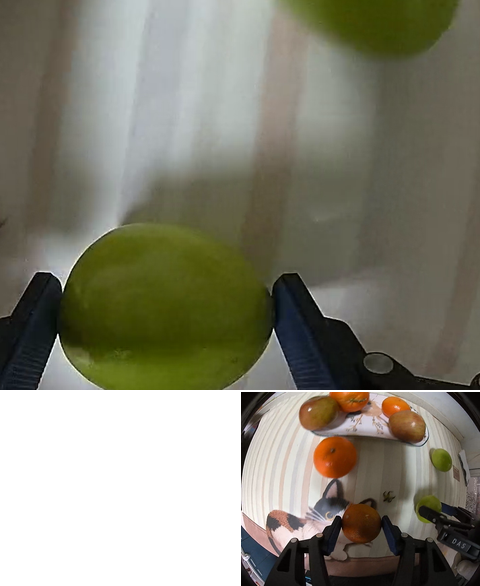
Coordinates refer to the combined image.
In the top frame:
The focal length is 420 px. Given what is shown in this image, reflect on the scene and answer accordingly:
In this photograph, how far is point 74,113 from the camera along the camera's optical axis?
0.474 feet

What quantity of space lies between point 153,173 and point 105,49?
50 millimetres

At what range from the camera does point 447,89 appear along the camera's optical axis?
0.440 feet

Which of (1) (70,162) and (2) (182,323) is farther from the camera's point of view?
(1) (70,162)

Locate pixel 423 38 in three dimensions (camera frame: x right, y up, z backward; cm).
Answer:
(5.2, 4.1, -10.2)

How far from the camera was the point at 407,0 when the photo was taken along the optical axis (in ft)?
0.310

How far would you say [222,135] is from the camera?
0.141 m

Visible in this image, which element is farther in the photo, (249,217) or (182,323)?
(249,217)

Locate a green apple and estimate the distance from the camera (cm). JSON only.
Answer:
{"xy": [166, 312], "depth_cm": 9.5}

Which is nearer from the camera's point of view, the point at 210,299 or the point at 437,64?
the point at 210,299

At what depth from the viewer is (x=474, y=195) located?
0.136 m

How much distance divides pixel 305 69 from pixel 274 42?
0.047 feet

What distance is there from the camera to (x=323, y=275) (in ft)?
0.466

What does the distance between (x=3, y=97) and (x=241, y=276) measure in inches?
4.71

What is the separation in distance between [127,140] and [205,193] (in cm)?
3.4

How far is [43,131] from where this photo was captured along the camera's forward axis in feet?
0.478

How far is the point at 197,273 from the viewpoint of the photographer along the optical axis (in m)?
0.100

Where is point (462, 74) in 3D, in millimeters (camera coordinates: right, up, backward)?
(83, 42, -133)
